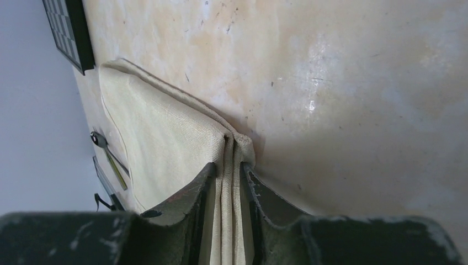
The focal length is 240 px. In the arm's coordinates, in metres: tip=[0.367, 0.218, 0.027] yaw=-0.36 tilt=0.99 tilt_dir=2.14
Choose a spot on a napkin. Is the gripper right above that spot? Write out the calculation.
Napkin: at (160, 138)
Where the gripper would land: (232, 165)
Gap right in the picture ≈ -0.109 m
Gap up in the picture ≈ -0.014 m, ignoring height (the point only appears above the landing spot because of the viewpoint)
Picture right, in the arm's axes = (cos(yaw), sin(yaw)) = (cos(-0.36), sin(-0.36)) = (0.936, -0.352)
Picture up, in the arm's axes = (-sin(yaw), cos(yaw)) = (0.352, 0.936)
Move = gap right · picture right + gap up · picture up = -0.109 · (0.936, -0.352) + (-0.014) · (0.352, 0.936) = (-0.107, 0.025) m
New position = tip + move = (0.367, 0.218) + (-0.107, 0.025) = (0.260, 0.243) m
Length of the move = √((-0.107)² + 0.025²) = 0.110 m
Lined up (within 0.02 m)? 0.110 ≥ 0.02, so no
